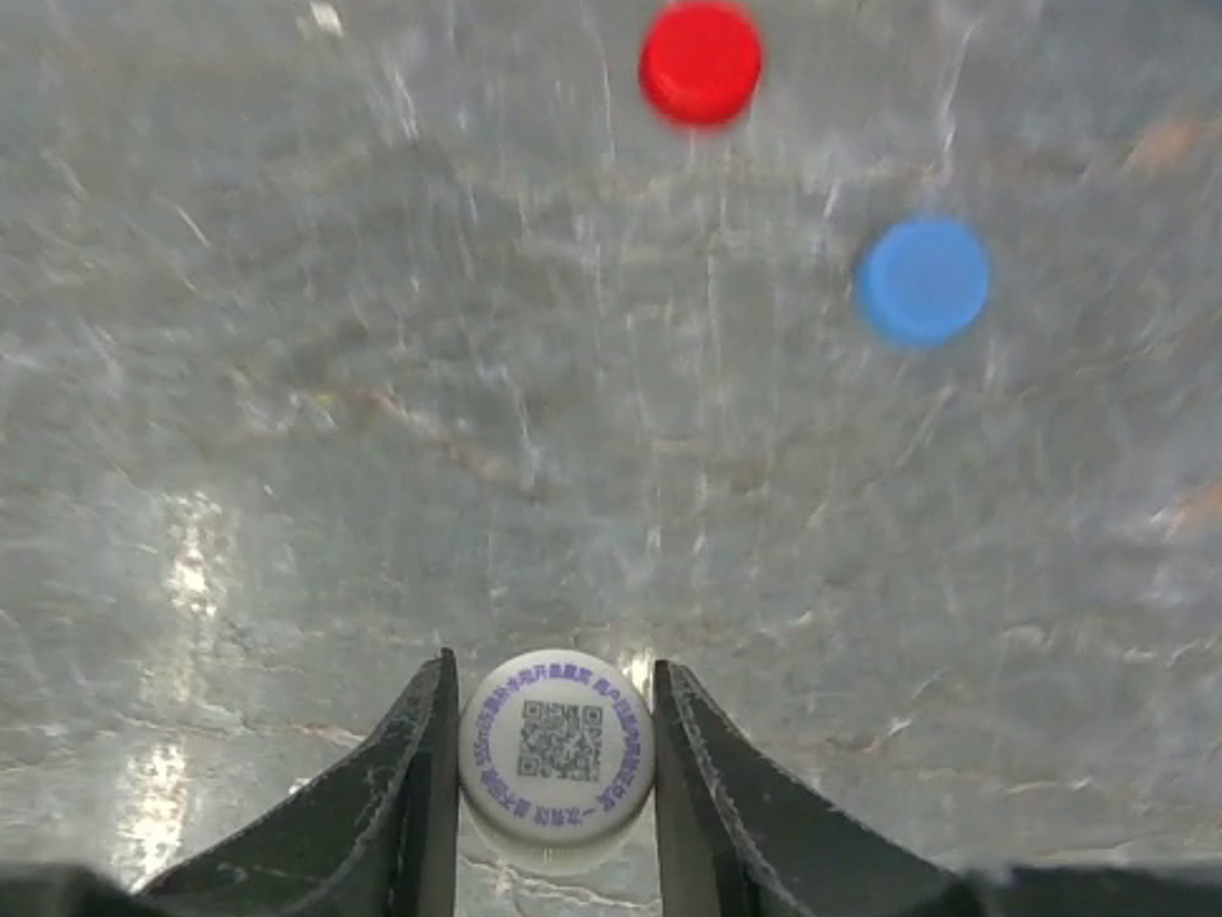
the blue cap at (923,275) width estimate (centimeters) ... 3.5
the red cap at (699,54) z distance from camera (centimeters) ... 25.4
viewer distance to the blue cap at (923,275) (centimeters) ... 25.6
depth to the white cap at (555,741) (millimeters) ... 117
